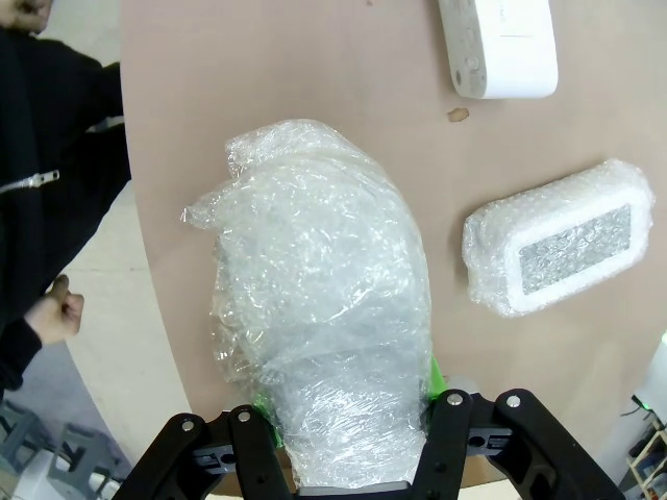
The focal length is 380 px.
[INFO] pixel 535,300 distance from lens (inches): 9.9
[INFO] pixel 43,66 range from camera (inches): 10.6
[INFO] pixel 340,82 z-depth (inches): 9.2
[INFO] pixel 220,58 distance from viewpoint (inches): 8.8
[INFO] pixel 463,344 farther than pixel 596,127 by (inches): 3.4
[INFO] range pixel 639,176 to pixel 220,58 (inches): 12.8
[INFO] depth of pixel 639,176 (inches): 8.8
